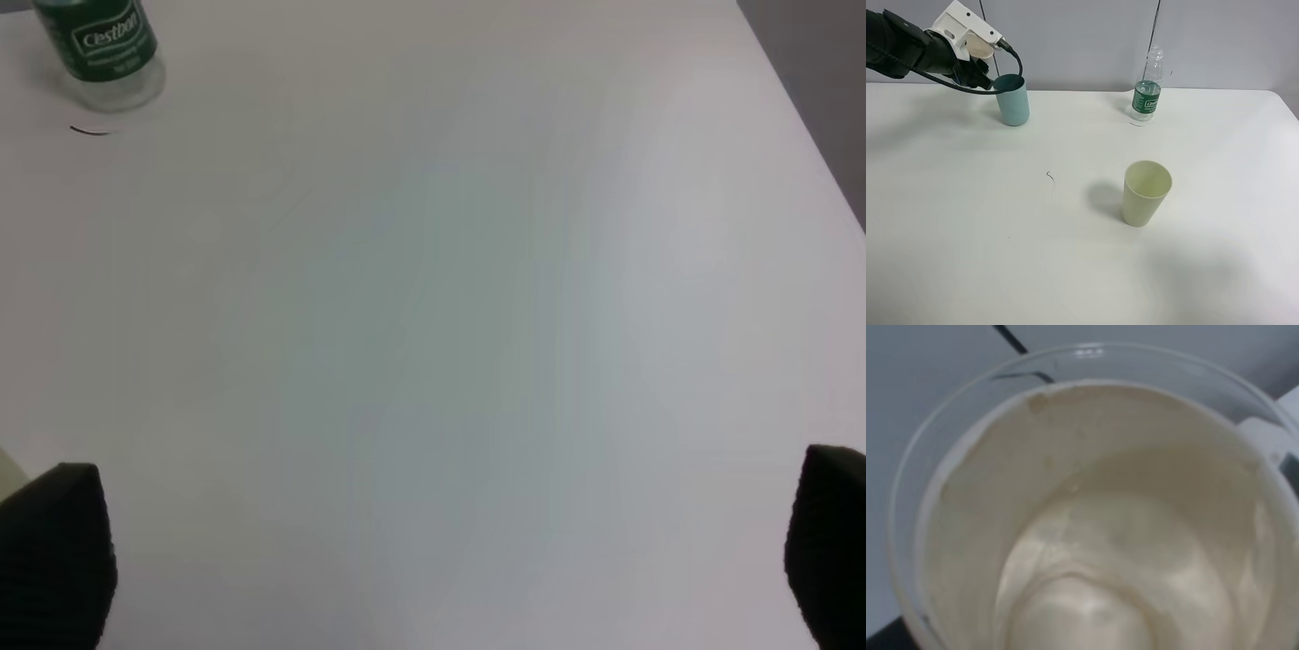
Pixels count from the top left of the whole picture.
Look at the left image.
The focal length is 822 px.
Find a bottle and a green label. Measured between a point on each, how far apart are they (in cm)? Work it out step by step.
Bottle: pixel (104, 86), depth ≈ 47.6 cm
Green label: pixel (93, 40), depth ≈ 45.0 cm
Difference across the image ≈ 1.8 cm
Depth difference = 47.6 − 45.0 = 2.6 cm
Straight-line distance = √(difference across the image² + depth difference²) = √(1.8² + 2.6²) = 3.2 cm
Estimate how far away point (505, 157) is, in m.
0.477
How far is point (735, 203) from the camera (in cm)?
46.3
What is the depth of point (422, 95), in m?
0.506
